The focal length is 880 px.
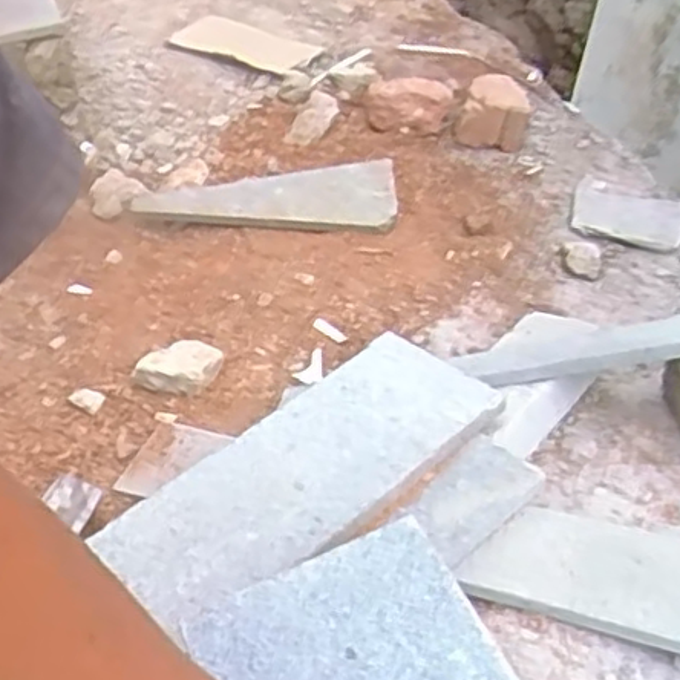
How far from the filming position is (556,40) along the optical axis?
2.163 m

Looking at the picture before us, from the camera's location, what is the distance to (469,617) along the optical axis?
493 mm

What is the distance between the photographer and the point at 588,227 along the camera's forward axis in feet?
3.185

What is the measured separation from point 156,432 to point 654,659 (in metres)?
0.406

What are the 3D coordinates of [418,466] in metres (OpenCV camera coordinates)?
(0.056, 0.090, 0.638)

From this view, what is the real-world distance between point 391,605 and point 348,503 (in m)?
0.120

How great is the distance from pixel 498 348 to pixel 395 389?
0.389ft

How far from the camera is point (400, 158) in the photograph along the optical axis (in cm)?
108.6

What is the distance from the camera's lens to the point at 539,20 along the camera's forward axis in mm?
2241

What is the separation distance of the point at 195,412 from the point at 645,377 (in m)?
0.397

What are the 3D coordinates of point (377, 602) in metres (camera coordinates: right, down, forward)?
(0.021, 0.147, 0.503)

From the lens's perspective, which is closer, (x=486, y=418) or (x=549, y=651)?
(x=549, y=651)

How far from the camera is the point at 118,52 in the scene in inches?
50.26

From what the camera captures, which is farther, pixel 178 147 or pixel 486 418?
pixel 178 147

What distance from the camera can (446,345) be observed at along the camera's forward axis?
0.834 meters

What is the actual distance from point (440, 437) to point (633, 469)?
0.510 feet

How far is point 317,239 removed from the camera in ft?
3.186

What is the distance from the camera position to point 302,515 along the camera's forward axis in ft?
2.009

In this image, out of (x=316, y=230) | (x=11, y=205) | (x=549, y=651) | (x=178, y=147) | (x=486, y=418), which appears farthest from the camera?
(x=178, y=147)

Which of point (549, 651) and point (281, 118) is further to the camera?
point (281, 118)

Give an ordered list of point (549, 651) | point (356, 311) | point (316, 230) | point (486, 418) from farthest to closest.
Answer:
point (316, 230) → point (356, 311) → point (486, 418) → point (549, 651)

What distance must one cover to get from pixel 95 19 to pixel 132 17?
0.227 feet

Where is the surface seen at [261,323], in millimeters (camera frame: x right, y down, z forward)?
(-78, -16, 865)
